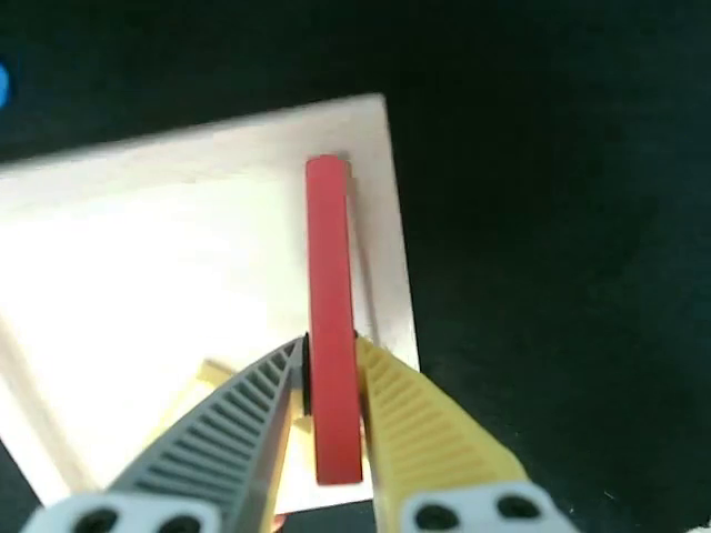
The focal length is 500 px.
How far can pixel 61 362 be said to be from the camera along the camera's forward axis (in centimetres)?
14.2

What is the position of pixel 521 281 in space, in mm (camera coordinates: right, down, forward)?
(48, 6, 137)

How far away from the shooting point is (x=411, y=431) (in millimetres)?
92

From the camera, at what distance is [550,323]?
0.145 meters

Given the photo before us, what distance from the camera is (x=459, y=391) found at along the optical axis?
15.5 cm

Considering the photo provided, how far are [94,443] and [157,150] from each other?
9.9 centimetres

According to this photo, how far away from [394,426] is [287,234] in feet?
0.178

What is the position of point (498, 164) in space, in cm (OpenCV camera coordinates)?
(3.7, -2.3, 12.0)

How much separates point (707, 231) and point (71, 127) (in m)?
0.158

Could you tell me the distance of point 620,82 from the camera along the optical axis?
112 mm

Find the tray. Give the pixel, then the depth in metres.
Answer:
(156, 255), 0.127 metres

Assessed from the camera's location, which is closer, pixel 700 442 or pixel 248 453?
pixel 248 453

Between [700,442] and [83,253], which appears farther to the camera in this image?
[700,442]

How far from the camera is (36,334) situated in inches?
5.40

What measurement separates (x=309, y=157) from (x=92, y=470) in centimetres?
12.4

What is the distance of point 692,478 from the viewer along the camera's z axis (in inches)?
7.05

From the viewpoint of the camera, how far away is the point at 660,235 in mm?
132

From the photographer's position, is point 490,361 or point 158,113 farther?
point 490,361
